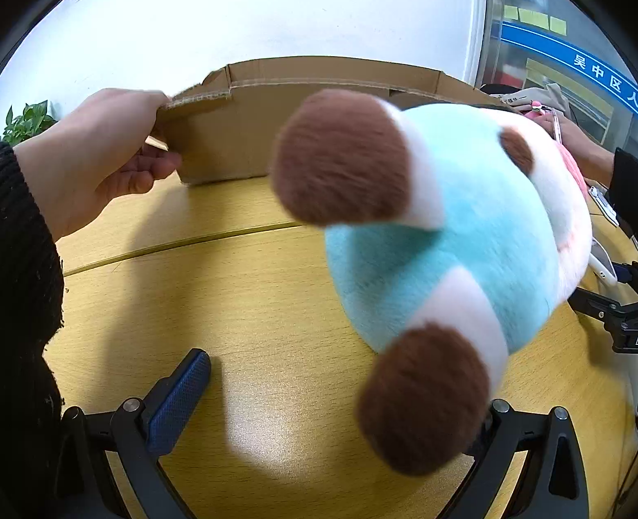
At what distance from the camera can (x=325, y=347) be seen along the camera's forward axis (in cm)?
11.5

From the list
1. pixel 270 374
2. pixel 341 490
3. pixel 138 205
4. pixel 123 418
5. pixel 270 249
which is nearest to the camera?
pixel 123 418

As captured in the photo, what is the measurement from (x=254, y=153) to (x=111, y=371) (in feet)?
0.58

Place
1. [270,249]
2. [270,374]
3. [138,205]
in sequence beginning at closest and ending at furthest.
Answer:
1. [270,374]
2. [270,249]
3. [138,205]

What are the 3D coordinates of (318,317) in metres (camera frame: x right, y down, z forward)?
(0.000, 0.030, 0.125)

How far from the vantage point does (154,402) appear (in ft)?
0.20

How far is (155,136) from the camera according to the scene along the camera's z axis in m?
0.14

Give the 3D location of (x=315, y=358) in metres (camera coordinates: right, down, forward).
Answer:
(-0.002, 0.046, 0.111)

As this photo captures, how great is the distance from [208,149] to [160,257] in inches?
3.37

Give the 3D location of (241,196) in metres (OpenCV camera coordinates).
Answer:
(-0.061, -0.050, 0.189)

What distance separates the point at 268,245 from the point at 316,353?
0.08 m

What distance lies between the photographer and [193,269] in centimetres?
14.4

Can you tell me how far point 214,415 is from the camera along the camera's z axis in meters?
0.09

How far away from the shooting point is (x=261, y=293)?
5.29 inches

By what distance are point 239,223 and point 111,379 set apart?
0.13 m

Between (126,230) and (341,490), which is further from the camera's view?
(126,230)

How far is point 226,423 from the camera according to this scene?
8.9 centimetres

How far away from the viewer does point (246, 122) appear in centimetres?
14.8

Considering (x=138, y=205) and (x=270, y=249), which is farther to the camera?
(x=138, y=205)

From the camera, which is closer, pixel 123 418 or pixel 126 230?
pixel 123 418

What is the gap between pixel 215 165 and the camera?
177 millimetres

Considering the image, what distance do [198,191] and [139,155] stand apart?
71mm

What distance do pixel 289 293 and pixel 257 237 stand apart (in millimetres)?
49
